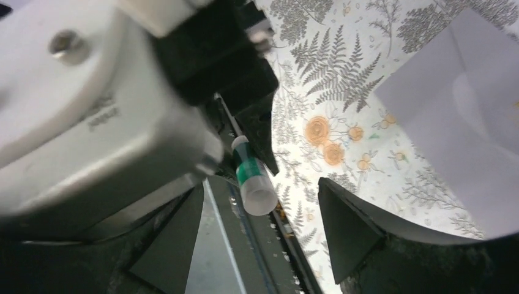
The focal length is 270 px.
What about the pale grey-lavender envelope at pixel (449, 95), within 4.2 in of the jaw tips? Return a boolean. false
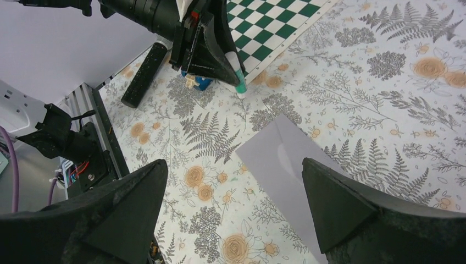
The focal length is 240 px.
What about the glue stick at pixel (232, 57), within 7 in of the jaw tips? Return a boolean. false
